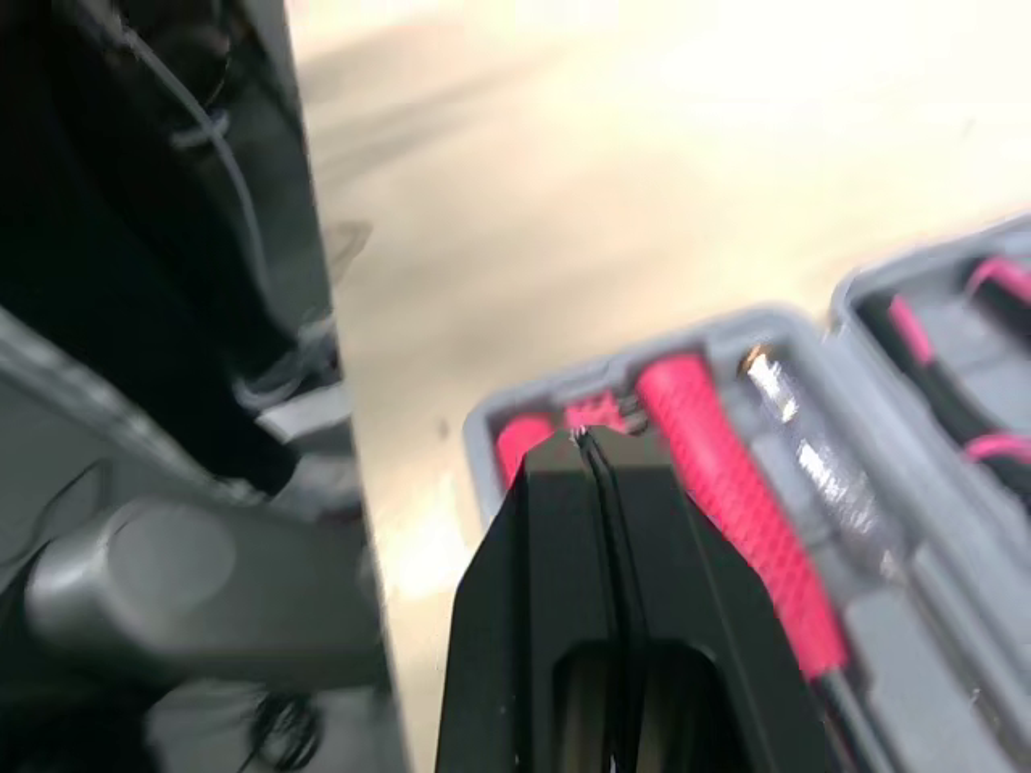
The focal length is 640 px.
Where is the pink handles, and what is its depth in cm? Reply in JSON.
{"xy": [725, 467], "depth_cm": 18.4}
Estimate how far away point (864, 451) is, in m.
0.18
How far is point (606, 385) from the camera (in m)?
0.22
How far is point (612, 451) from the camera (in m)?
0.08
